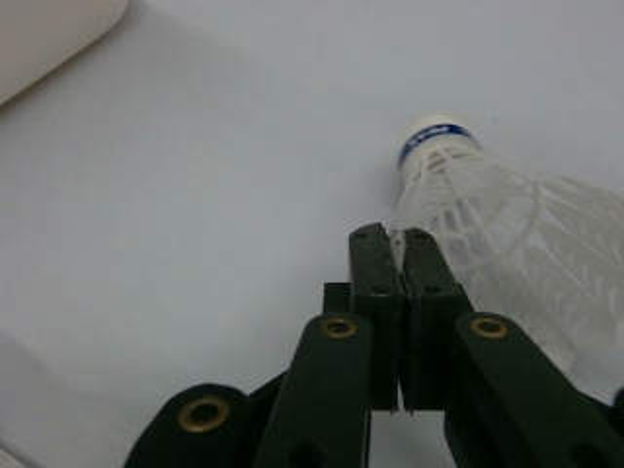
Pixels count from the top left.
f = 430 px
- Between pixel (84, 116) and pixel (449, 176), what's the distance in millimetres?
= 147
- Would pixel (84, 116) be more than 280 mm from the camera in this shot? (yes/no)
= No.
- Can you estimate how far pixel (143, 201) is from pixel (252, 283) in millimetres?
= 51
- Of pixel (143, 201) and pixel (449, 176), which lies nearer to the camera?
= pixel (449, 176)
- In three-dimensional space, how far apart are pixel (234, 221) and pixel (455, 133) in millimetres?
= 75
- Need depth of pixel (455, 133) from the camera. Report lengths in millimetres.
= 113
